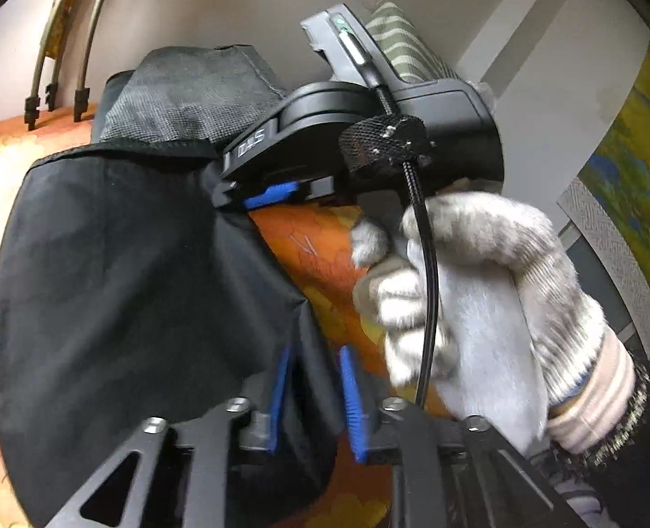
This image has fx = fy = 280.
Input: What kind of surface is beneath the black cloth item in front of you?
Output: An orange and yellow patterned surface
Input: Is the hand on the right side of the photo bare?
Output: No, it is wearing a glove.
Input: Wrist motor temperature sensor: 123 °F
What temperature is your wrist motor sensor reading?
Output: My wrist motor sensor is reading 123 °F.
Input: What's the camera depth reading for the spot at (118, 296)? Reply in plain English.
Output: Estimated at 12.4 centimetres.
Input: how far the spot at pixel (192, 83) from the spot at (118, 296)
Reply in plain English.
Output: roughly 26.2 centimetres
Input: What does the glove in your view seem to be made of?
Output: It seems to be made of knitted fabric.
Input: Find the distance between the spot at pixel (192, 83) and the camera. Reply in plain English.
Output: 24.6 centimetres.
